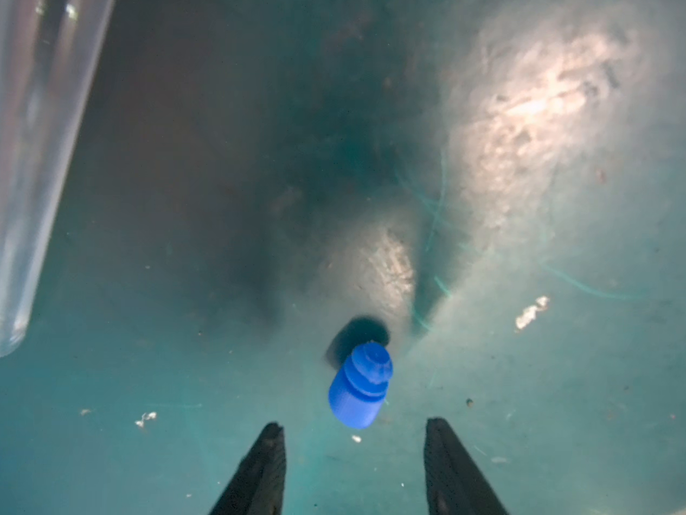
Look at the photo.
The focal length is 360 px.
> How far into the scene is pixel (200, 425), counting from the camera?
about 6 inches
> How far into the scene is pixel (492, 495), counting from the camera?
about 3 inches
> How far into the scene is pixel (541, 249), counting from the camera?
about 4 inches
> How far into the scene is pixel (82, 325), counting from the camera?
about 5 inches
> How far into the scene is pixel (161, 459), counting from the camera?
about 6 inches
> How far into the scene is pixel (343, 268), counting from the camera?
about 4 inches
